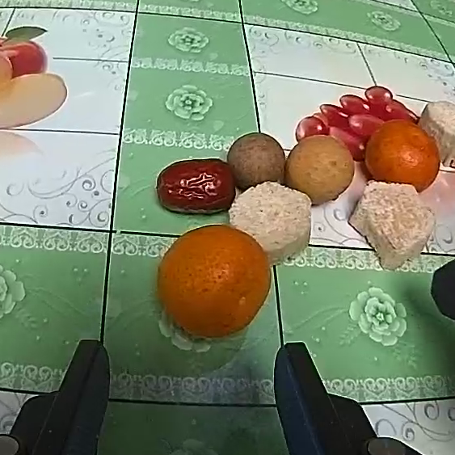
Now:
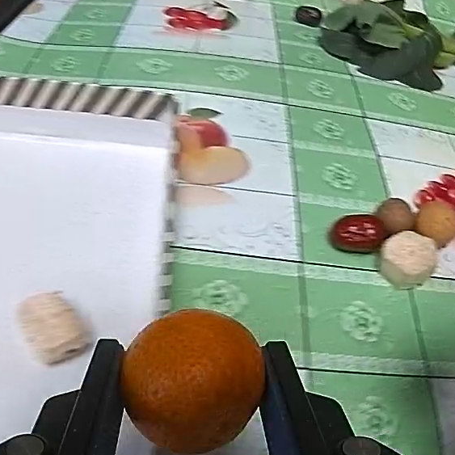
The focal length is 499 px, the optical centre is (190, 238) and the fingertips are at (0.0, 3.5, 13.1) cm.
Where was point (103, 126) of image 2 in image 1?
out of view
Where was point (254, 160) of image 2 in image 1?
[76, 88]
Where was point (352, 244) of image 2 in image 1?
[186, 203]
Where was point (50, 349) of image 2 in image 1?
out of view
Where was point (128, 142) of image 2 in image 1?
out of view
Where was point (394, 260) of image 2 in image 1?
[246, 227]
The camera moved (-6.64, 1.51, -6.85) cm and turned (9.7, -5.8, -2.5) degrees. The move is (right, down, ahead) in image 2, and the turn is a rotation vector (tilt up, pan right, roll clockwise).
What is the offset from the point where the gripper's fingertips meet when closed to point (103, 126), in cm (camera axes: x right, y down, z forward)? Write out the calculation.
In image 1: out of view, so can't triangulate
Depth ~ 28.2 cm
Right of the camera ~ -5.1 cm
Down from the camera ~ -6.5 cm
From the fingertips = (right, down, depth) - fingertips = (-5.1, -6.5, 28.2) - (0.0, 3.5, 13.1) = (-5.1, -10.0, 15.1) cm
Would closing now pinch that exact spot? no
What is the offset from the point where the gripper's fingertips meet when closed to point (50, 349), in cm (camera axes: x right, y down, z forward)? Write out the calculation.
In image 1: out of view, so can't triangulate
Depth ~ 18.2 cm
Right of the camera ~ -5.3 cm
Down from the camera ~ 4.2 cm
From the fingertips = (right, down, depth) - fingertips = (-5.3, 4.2, 18.2) - (0.0, 3.5, 13.1) = (-5.3, 0.7, 5.1) cm
Would closing now pinch that exact spot? no
